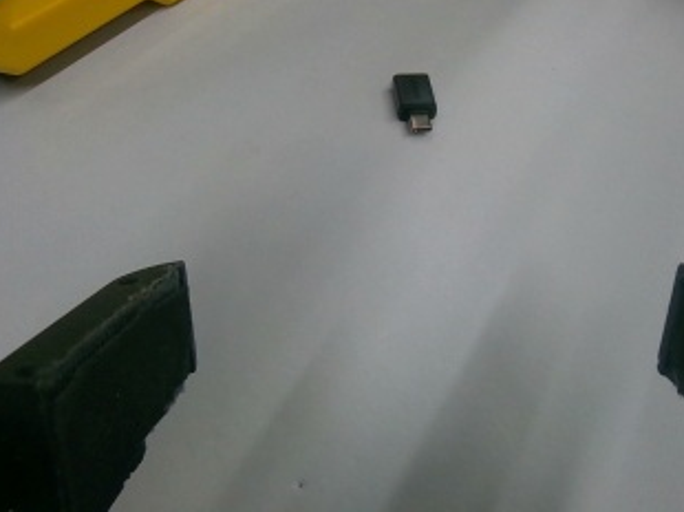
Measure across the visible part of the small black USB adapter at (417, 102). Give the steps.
Real size ~ 1.4 cm
Edges: (398, 106), (433, 99)
Size in the image = sqrt((433 - 398)**2 + (106 - 99)**2) = 36 px
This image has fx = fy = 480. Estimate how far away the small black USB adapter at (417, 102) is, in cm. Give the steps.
Depth = focal length * real size / size in the image = 480 * 1.4 / 36 = 18.7 cm
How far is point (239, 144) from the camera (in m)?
0.17
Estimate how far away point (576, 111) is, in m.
0.20
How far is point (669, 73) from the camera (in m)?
0.22
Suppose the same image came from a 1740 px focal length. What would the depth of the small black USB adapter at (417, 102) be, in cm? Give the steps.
Depth = focal length * real size / size in the image = 1740 * 1.4 / 36 = 67.7 cm
